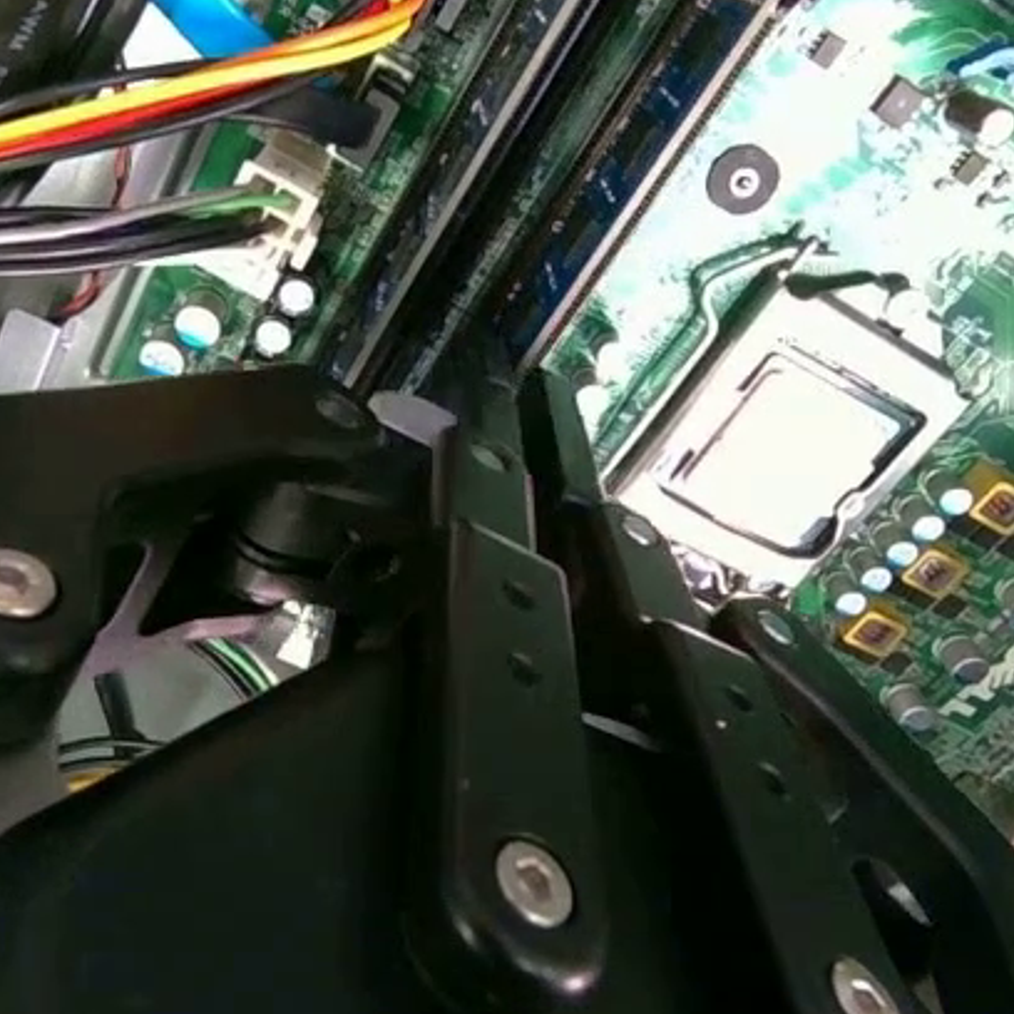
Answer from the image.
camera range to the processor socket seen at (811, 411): 18.2 centimetres
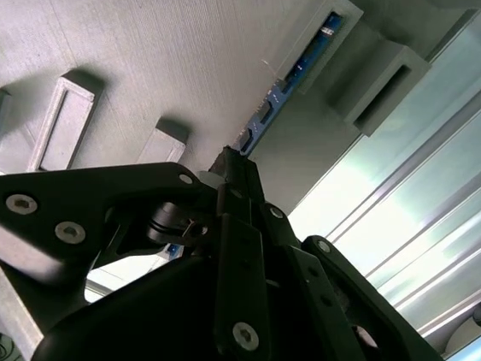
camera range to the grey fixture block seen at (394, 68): 13.0 centimetres
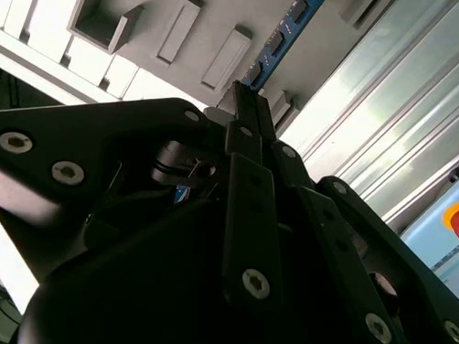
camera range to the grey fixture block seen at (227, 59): 29.6 centimetres
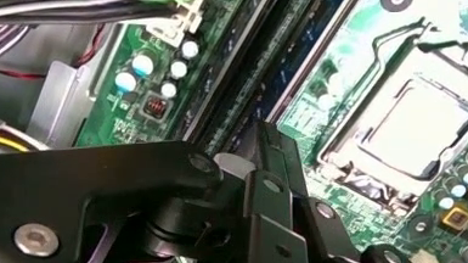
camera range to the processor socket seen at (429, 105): 18.9 centimetres
